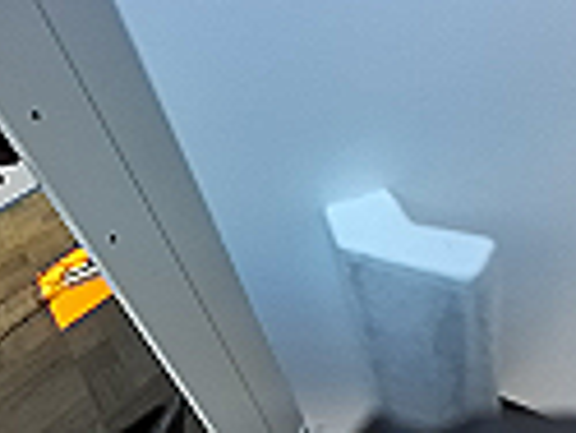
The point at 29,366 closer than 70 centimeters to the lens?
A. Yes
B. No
B.
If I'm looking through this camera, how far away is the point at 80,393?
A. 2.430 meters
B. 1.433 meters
B.
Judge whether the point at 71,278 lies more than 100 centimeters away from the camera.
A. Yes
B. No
A.
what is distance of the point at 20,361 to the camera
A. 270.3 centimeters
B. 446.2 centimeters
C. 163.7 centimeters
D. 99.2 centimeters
C.
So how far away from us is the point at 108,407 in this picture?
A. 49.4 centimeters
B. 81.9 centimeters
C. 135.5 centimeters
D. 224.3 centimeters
C.
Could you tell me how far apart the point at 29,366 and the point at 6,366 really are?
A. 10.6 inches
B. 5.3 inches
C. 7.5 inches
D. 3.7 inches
B.
